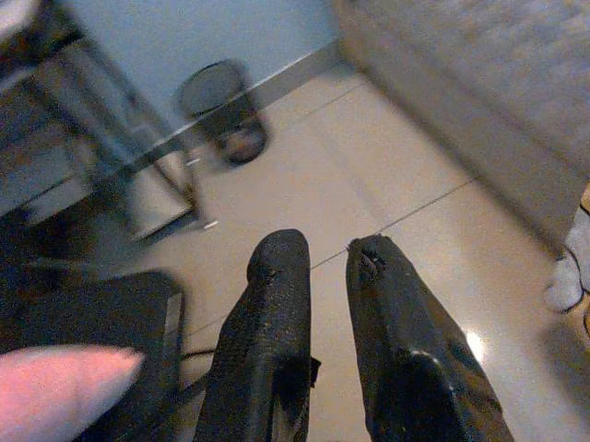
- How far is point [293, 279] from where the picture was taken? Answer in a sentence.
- Measured from the camera, point [293, 279] is 7.5 centimetres away.
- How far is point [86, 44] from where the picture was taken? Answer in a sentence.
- Measured from the camera, point [86, 44] is 96.7 centimetres away.
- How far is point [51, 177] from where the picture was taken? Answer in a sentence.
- Measured from the camera, point [51, 177] is 94.0 centimetres away.
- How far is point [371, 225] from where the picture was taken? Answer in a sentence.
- Measured from the camera, point [371, 225] is 92.8 centimetres away.
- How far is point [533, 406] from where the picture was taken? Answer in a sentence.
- Measured from the camera, point [533, 406] is 64.8 centimetres away.
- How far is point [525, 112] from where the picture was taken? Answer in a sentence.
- Measured from the camera, point [525, 112] is 64.2 centimetres away.
